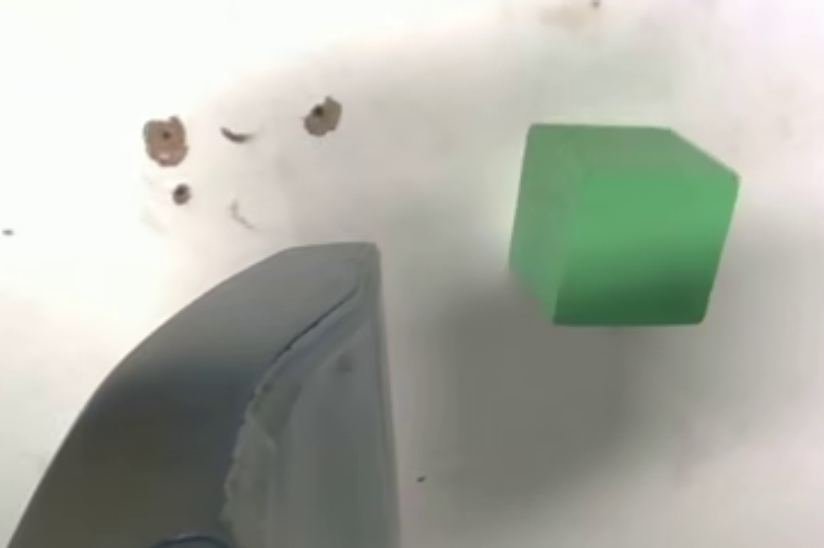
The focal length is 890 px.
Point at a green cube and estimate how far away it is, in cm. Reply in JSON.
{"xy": [626, 208], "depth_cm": 20.4}
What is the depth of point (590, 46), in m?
0.227
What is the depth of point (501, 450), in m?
0.285
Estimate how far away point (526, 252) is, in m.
0.237
